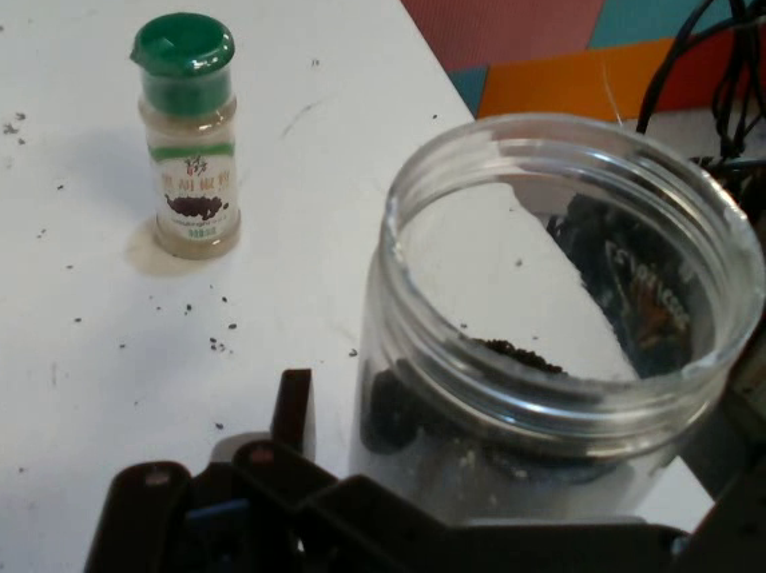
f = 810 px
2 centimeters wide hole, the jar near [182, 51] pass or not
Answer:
no
